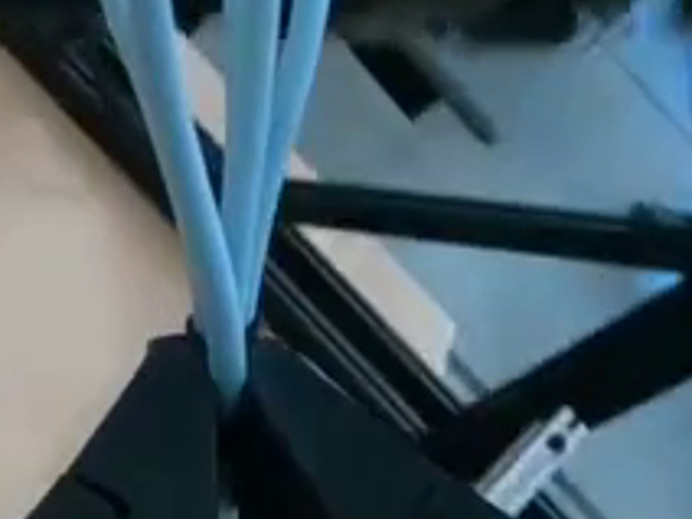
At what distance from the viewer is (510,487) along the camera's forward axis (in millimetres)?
625

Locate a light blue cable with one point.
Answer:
(174, 86)

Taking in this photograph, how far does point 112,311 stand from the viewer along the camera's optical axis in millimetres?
545

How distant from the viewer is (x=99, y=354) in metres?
0.518

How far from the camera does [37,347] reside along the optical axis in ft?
1.602

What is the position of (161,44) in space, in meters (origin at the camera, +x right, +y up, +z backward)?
(-0.016, 0.018, -0.088)

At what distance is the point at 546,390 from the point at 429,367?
0.092 metres

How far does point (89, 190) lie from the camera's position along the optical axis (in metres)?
0.584

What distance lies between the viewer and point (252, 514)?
0.090 metres

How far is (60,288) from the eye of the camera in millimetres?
523

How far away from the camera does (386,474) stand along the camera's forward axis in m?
0.078

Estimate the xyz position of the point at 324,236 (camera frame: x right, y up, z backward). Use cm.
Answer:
(-1.8, 1.6, -74.3)
